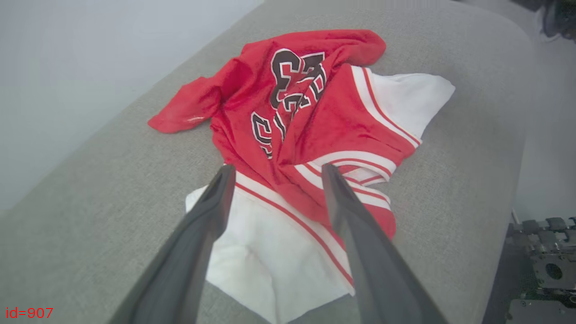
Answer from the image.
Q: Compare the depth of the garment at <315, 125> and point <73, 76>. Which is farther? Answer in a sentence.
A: Between the garment at <315, 125> and point <73, 76>, the one lying at greater depth is point <73, 76>.
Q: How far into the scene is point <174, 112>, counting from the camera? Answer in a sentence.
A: The distance between the lens and point <174, 112> is 0.271 m.
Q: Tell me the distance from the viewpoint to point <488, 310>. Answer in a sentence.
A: From the viewpoint of this photo, point <488, 310> is 0.172 m away.
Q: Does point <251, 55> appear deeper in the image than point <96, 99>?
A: no
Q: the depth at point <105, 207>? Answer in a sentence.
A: Relative to the camera, point <105, 207> sits at a depth of 0.237 m.
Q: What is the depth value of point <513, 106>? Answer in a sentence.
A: Seen from the camera, point <513, 106> lies at a depth of 0.263 m.
